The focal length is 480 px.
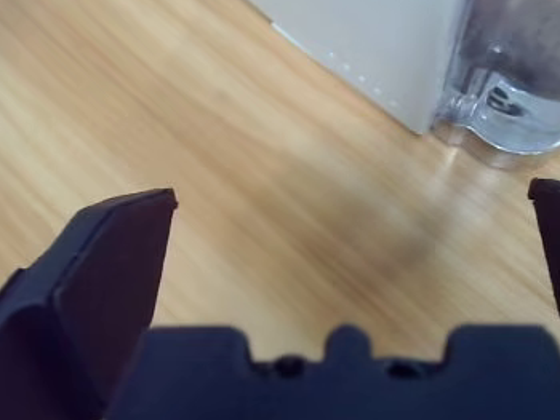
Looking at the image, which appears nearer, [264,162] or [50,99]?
[264,162]

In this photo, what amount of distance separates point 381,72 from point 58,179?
20.8 centimetres

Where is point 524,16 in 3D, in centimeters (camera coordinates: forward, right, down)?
(15.0, 8.1, -6.5)

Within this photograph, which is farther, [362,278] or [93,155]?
[93,155]

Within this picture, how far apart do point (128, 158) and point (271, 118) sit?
0.091 m

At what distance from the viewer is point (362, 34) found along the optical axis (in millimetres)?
230

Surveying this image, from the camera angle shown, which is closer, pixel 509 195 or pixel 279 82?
pixel 509 195

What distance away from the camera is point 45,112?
0.330m

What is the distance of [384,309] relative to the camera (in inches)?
10.10

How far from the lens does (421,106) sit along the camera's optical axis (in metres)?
0.244

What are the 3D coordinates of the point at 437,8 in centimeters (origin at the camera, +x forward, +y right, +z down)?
(17.1, 5.8, -7.5)

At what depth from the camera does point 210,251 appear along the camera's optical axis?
28.4 centimetres

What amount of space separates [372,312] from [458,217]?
2.88 inches

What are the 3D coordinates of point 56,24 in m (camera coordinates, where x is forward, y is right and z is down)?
(0.348, -0.150, -0.126)

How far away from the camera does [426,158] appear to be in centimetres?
27.4

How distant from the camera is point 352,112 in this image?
0.953 ft

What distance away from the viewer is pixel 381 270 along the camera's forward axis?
0.860 ft

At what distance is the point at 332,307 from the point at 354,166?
0.084 m

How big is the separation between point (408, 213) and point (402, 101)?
0.208ft

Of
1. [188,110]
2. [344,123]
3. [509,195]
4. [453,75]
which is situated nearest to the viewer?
[453,75]

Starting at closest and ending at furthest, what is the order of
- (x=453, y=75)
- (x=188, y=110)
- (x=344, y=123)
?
1. (x=453, y=75)
2. (x=344, y=123)
3. (x=188, y=110)

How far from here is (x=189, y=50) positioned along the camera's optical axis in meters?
0.323

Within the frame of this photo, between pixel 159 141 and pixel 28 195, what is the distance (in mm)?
87
